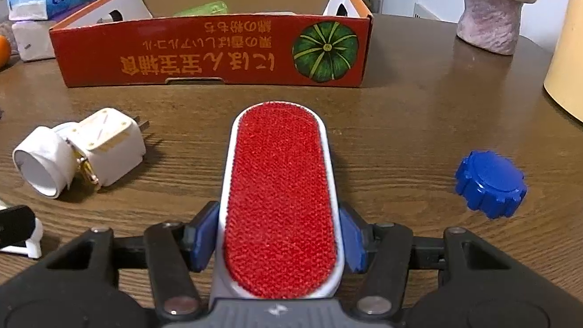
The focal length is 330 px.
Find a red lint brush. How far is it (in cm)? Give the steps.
Pixel: (280, 200)
Opposite edges: (220, 200), (338, 200)
Size in pixels = 338 - 220 = 118 px
Real size ~ 4.8 cm
Distance from the camera = focal length * real size / size in pixels = 330 * 4.8 / 118 = 13.4 cm
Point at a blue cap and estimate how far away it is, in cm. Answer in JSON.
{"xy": [490, 183], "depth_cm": 17.7}
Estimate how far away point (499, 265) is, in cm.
6.5
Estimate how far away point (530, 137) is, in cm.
24.6
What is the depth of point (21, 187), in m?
0.191
